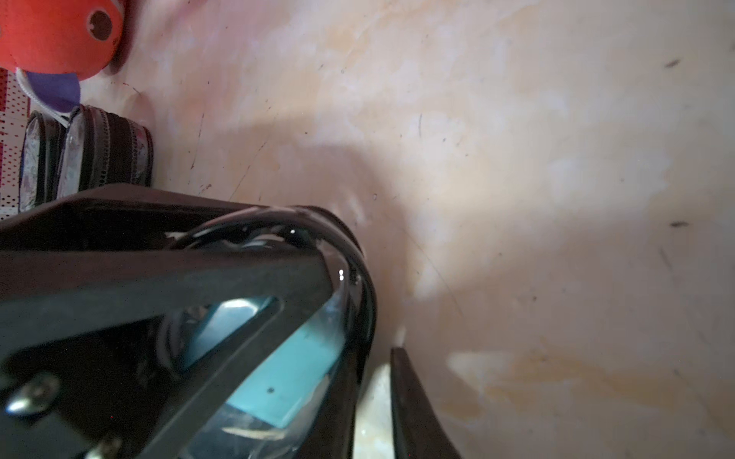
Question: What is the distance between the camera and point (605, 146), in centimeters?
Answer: around 7.6 centimeters

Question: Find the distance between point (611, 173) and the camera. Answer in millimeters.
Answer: around 75 millimeters

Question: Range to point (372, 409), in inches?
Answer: around 4.4 inches

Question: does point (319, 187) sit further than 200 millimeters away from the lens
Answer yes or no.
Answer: no

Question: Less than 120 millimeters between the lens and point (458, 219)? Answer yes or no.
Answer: yes

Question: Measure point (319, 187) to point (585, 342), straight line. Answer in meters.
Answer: around 0.113 meters

